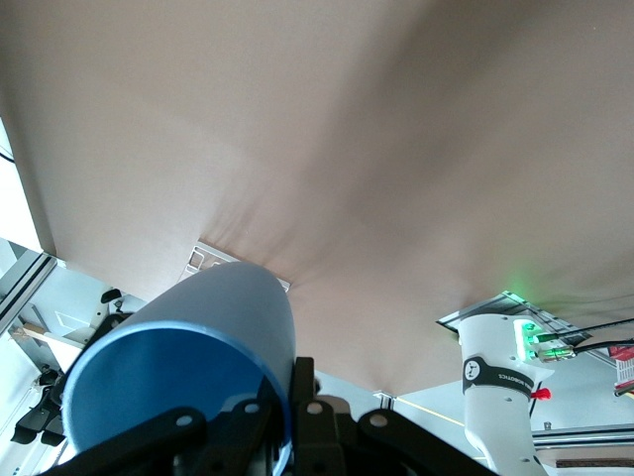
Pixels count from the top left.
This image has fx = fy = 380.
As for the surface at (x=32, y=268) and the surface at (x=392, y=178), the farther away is the surface at (x=32, y=268).
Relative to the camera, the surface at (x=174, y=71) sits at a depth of 50.8 centimetres.
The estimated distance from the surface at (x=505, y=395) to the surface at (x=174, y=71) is 73.6 centimetres.
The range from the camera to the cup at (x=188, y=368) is 18.9 centimetres.
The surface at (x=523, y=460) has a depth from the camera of 59.2 centimetres.
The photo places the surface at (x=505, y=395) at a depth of 66.7 centimetres.
